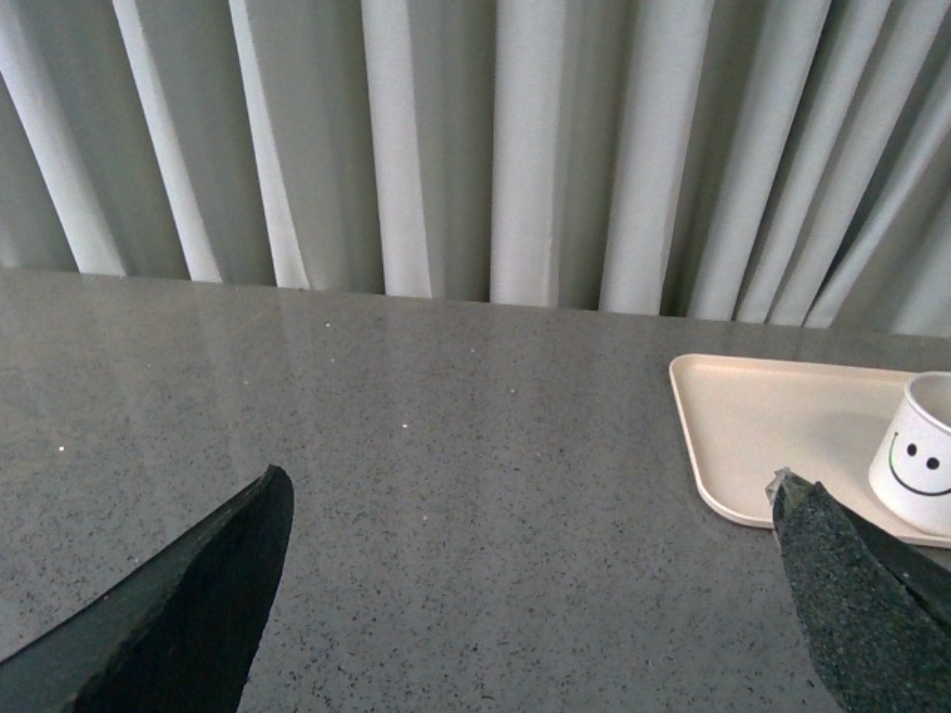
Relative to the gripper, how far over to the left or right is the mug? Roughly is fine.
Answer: 11 in to the right
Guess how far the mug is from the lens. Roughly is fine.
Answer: around 16 in
